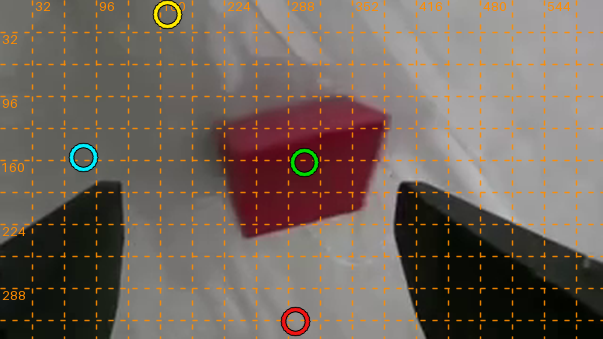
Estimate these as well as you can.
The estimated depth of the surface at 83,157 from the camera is fourteen centimetres.
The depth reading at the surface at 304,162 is thirteen centimetres.
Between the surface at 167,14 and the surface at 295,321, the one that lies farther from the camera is the surface at 295,321.
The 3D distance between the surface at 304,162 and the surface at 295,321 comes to five centimetres.
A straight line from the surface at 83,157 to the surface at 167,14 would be four centimetres long.
